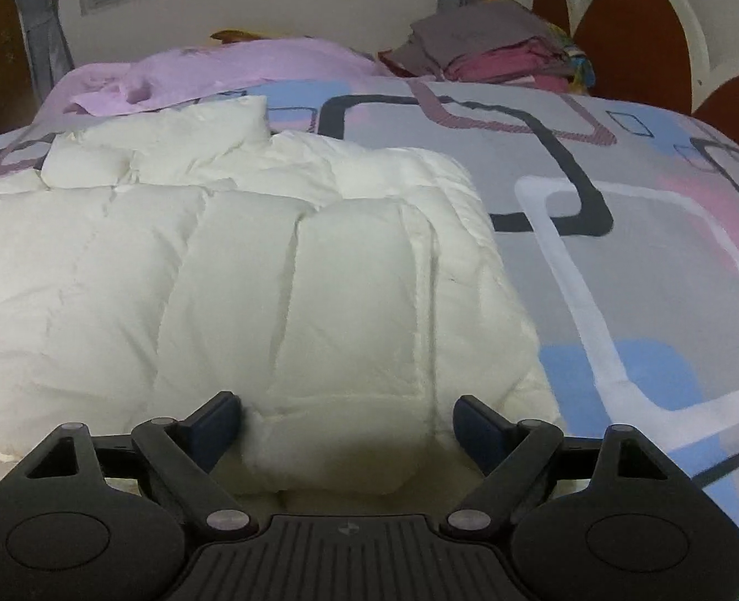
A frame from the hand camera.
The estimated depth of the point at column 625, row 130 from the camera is 45.3 centimeters.
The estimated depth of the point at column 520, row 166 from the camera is 34.6 centimeters.
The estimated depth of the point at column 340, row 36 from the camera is 147.9 centimeters.
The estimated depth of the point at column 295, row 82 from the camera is 46.7 centimeters.
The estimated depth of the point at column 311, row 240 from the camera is 15.6 centimeters.
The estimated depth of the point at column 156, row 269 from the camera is 15.2 centimeters.
